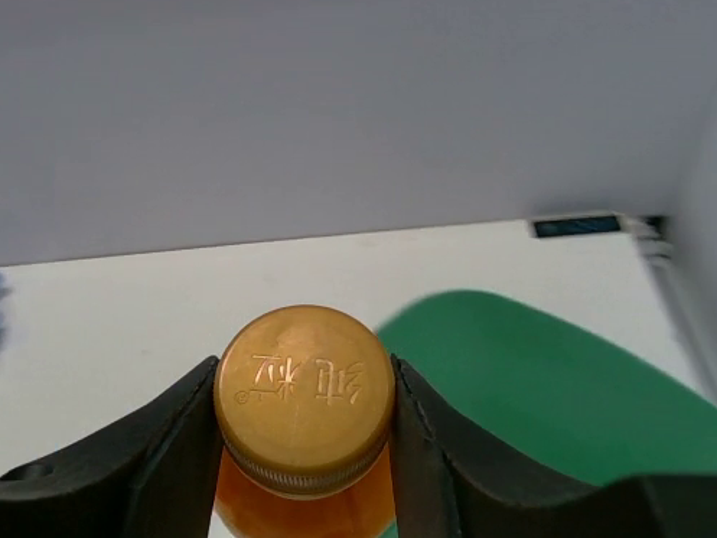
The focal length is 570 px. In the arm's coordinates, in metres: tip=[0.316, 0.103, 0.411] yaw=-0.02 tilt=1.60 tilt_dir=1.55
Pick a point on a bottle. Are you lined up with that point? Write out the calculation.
Bottle: pixel (305, 387)
Where the gripper would land, going straight down: (308, 372)
Error right in the picture: about 0.004 m
Error up in the picture: about -0.019 m
Picture right, in the arm's axes = (cos(yaw), sin(yaw)) = (cos(-0.02), sin(-0.02)) = (1.000, -0.020)
Picture up, in the arm's axes = (-sin(yaw), cos(yaw)) = (0.020, 1.000)
Move = error right * picture right + error up * picture up = 0.004 * (1.000, -0.020) + (-0.019) * (0.020, 1.000) = (0.004, -0.019) m
Target = tip + move = (0.316, 0.103) + (0.004, -0.019) = (0.320, 0.084) m
Distance to move = sqrt(0.004^2 + (-0.019)^2) = 0.019 m
Lined up (within 0.02 m)? 0.019 < 0.02, so yes
